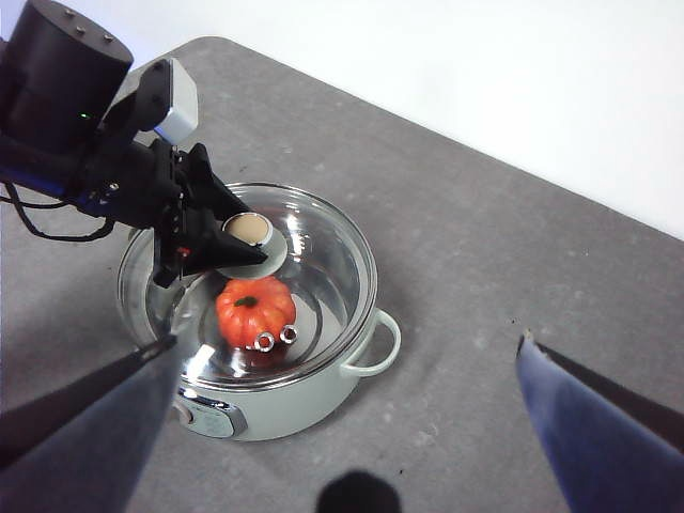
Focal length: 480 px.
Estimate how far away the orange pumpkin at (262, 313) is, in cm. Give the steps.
Actual size ≈ 7.9 cm
Endpoints: (217, 319), (296, 310)
Apparent size = √((296 - 217)² + (319 - 310)²) = 80 px
Distance from the camera = focal length × actual size / apparent size = 480 × 7.9 / 80 = 47.4 cm
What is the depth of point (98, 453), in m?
0.092
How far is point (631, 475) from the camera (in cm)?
8.7
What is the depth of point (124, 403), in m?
0.099
